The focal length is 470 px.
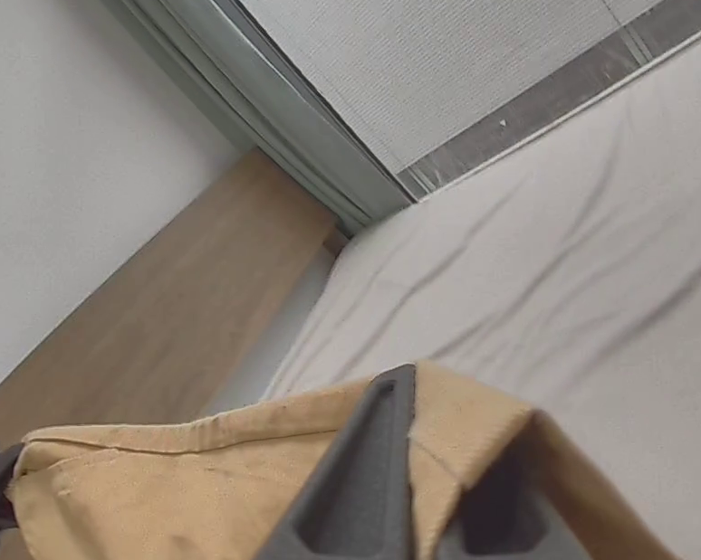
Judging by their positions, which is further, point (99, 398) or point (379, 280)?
point (379, 280)

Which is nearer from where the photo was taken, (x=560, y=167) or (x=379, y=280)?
(x=560, y=167)

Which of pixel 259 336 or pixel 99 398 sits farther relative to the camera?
pixel 259 336

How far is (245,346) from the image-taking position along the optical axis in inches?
52.44

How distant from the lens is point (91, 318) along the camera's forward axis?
3.662 feet

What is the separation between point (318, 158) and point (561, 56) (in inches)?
32.41

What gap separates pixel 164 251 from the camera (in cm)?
128.4

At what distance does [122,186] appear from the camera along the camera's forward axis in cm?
132.1

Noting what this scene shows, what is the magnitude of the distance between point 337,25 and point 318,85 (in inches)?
9.32

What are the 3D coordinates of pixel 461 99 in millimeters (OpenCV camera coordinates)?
(337, -542, 1328)

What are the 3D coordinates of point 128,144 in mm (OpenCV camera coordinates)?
(-701, -382, 1364)

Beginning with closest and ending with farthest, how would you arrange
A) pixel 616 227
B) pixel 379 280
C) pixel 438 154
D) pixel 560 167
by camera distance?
pixel 616 227 < pixel 560 167 < pixel 379 280 < pixel 438 154

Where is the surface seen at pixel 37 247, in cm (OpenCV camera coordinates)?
(-80.9, -3.8, 113.0)

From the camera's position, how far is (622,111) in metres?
0.885

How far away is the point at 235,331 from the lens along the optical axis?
133.1 centimetres

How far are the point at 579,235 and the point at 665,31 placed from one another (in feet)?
2.395

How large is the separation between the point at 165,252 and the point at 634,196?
3.769ft

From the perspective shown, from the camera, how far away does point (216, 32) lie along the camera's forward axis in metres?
1.294

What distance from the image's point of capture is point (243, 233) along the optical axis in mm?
1451

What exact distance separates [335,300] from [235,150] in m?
0.668

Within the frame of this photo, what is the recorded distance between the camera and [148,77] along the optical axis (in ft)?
4.780

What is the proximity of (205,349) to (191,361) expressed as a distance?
0.159 ft

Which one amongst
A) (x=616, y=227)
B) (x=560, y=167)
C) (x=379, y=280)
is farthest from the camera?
(x=379, y=280)
